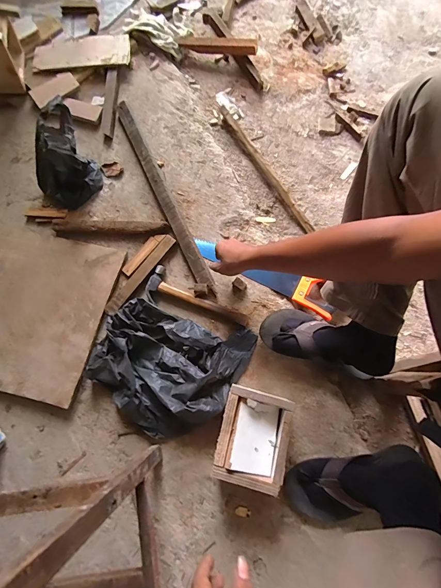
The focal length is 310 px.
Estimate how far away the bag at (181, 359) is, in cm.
66.0
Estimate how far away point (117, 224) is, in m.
0.76
